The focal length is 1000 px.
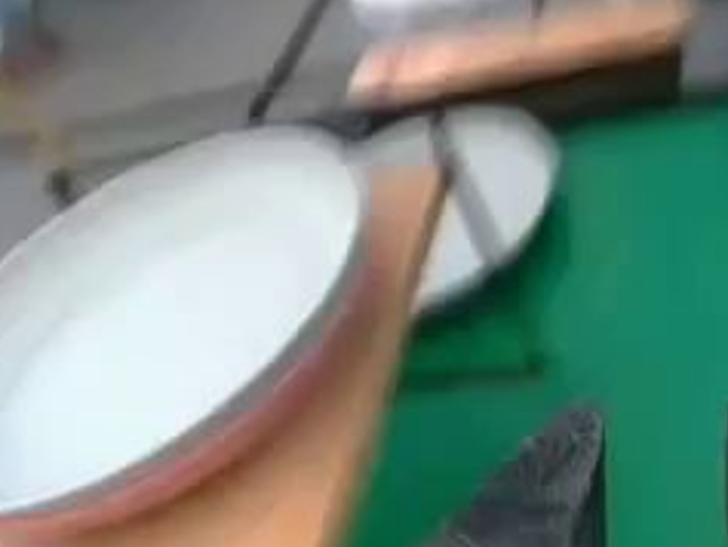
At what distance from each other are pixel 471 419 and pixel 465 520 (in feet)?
1.56

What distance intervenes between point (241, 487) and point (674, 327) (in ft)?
0.90

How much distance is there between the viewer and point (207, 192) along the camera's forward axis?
18.35 inches

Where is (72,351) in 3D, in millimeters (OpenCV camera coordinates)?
(-119, 33, 451)

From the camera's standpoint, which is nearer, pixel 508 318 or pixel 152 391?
pixel 152 391

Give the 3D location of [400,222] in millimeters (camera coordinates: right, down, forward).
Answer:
(17, -22, 434)

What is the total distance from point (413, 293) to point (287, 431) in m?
0.08

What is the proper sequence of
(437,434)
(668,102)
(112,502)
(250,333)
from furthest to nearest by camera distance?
1. (668,102)
2. (437,434)
3. (250,333)
4. (112,502)

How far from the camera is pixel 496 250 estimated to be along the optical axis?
24.68 inches

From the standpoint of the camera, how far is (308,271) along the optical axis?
0.41 metres

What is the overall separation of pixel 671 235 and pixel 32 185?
9.322ft

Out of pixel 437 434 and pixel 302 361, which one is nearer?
pixel 302 361

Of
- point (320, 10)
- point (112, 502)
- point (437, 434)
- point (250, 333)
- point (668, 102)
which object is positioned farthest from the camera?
point (320, 10)

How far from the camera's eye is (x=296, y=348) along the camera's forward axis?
341 millimetres

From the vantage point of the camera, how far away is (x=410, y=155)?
742 millimetres

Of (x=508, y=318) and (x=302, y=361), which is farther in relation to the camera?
(x=508, y=318)

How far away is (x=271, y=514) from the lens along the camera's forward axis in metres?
0.34

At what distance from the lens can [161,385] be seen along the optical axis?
42.2 centimetres

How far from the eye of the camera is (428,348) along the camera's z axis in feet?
1.98

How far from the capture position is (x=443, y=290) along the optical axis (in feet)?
1.97

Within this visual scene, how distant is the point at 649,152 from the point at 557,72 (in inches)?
5.04

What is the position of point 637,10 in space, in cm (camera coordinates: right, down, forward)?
(21.8, -21.1, 77.4)

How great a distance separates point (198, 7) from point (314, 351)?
3629 mm
